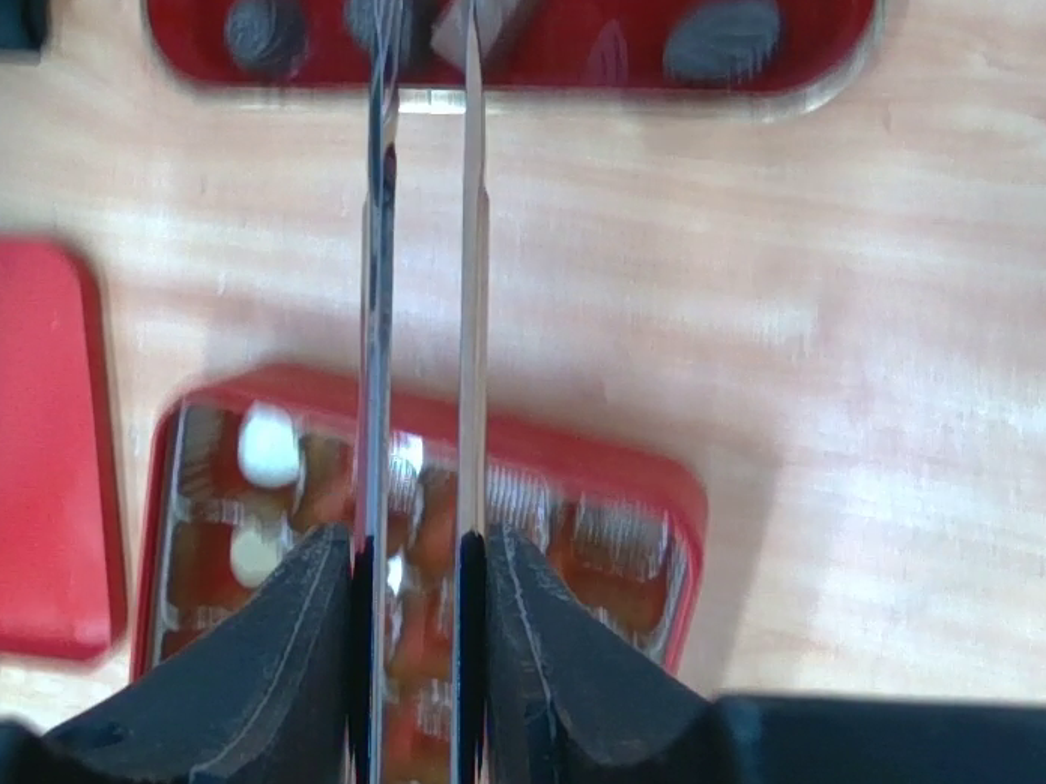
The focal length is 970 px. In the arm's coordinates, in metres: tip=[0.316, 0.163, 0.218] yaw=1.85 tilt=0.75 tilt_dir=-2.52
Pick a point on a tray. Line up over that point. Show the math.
Tray: pixel (819, 30)
Spot straight below the gripper: (590, 379)
Error right in the image ~ 0.067 m
Error up in the image ~ 0.110 m
Image right, in the arm's axes = (cos(yaw), sin(yaw)) = (cos(1.85), sin(1.85)) = (-0.276, 0.961)
Image up, in the arm's axes = (-sin(yaw), cos(yaw)) = (-0.961, -0.276)
Move = error right * image right + error up * image up = 0.067 * (-0.276, 0.961) + 0.110 * (-0.961, -0.276) = (-0.124, 0.034) m
Goal = tip + move = (0.316, 0.163) + (-0.124, 0.034) = (0.192, 0.197) m
Length of the move = sqrt((-0.124)**2 + 0.034**2) = 0.129 m
Lined up already (within 0.02 m)? 0.129 >= 0.02, so no
